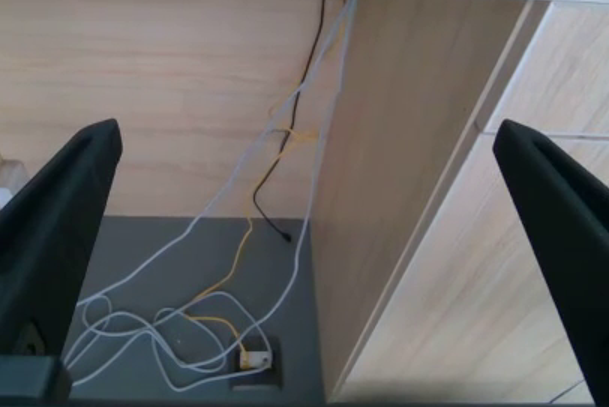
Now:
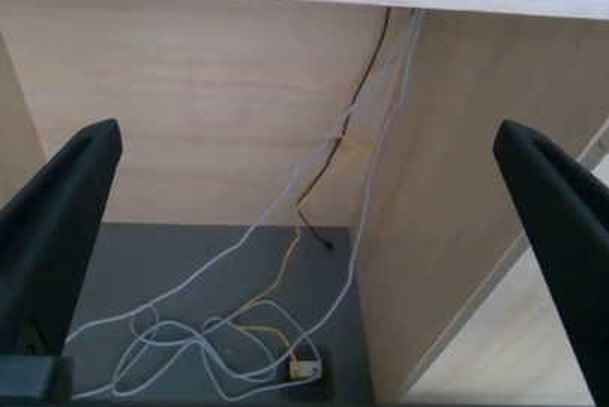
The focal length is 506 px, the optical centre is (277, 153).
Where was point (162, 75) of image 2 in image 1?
[105, 64]
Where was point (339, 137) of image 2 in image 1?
[289, 127]
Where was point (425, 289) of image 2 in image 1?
[358, 277]
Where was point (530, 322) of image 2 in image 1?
[447, 310]
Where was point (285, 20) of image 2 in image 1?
[222, 8]
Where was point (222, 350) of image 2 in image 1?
[173, 340]
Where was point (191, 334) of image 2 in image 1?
[142, 324]
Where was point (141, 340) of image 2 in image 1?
[92, 330]
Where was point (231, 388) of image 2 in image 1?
[179, 378]
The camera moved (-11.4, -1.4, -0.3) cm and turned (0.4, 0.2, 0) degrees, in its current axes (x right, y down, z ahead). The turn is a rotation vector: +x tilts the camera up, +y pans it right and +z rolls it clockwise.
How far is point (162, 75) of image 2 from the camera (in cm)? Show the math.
Same point in image 1: (105, 64)
Lens distortion: small
Corrected for the turn = (105, 64) rotated by (-0.4, -0.2, 0) degrees = (103, 68)
Parallax in x = 103 - 162 = -59 px
Pixels from centre = 103 - 277 = -174 px
Depth = (focal length * move right - pixels from centre * move ahead) / parallax = (506 * (-11.4) - (-174) * (-0.3)) / (-59) = (-5768.4 - 52.2) / (-59) = -5820.6 / (-59) = 98.7 cm
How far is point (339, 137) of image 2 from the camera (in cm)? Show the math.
Same point in image 1: (289, 127)
Lens distortion: small
Corrected for the turn = (289, 127) rotated by (-0.4, -0.2, 0) degrees = (287, 131)
Parallax in x = 287 - 339 = -52 px
Pixels from centre = 287 - 277 = 10 px
Depth = (focal length * move right - pixels from centre * move ahead) / parallax = (506 * (-11.4) - 10 * (-0.3)) / (-52) = (-5768.4 - (-3)) / (-52) = -5765.4 / (-52) = 110.9 cm
